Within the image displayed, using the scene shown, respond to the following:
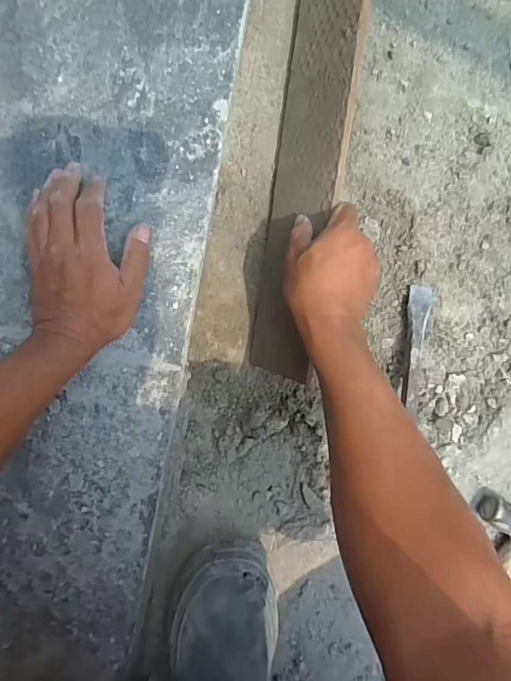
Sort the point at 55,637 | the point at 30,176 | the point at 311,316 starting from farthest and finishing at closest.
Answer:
the point at 55,637, the point at 30,176, the point at 311,316

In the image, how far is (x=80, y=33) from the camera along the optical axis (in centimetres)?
40.1

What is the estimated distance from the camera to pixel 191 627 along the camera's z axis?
0.47 m

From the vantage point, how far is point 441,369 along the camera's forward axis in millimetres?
504

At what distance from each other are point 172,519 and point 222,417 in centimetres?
11.3

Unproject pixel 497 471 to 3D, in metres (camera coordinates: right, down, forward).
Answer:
(0.252, 0.135, 0.498)

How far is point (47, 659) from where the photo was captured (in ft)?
1.58

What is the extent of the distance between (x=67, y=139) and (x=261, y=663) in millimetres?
506

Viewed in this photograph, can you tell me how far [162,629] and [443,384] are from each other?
15.21 inches

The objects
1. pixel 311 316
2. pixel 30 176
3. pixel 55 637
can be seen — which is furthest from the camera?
pixel 55 637

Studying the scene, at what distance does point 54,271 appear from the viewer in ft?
1.25

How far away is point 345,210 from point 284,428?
0.24m

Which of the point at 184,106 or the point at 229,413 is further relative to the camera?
the point at 229,413

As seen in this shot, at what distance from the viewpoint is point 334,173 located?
0.42 meters

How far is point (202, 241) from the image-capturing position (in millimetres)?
414

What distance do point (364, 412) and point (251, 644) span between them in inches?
10.65

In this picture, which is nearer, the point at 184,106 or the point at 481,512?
the point at 184,106

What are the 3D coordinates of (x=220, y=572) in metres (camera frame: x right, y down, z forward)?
(-0.032, 0.212, 0.450)

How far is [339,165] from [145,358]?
0.811ft

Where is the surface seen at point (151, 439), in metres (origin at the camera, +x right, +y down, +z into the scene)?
(-0.094, 0.089, 0.438)

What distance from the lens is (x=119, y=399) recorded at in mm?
439

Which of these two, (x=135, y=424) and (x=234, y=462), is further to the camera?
(x=234, y=462)

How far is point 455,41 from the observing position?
1.522 feet
